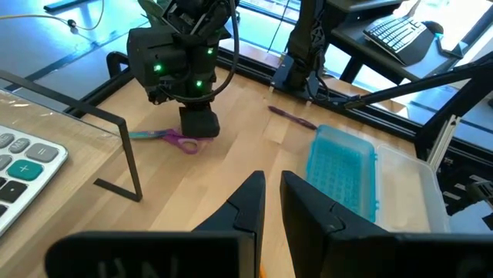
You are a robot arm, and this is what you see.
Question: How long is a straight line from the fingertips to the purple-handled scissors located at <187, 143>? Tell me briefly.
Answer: That's about 408 mm.

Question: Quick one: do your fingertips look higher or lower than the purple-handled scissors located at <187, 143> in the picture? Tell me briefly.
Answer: In the picture, the fingertips appear lower than the purple-handled scissors located at <187, 143>.

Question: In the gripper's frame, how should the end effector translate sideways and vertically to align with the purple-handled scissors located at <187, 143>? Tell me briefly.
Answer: It's 133 mm left and 117 mm down.

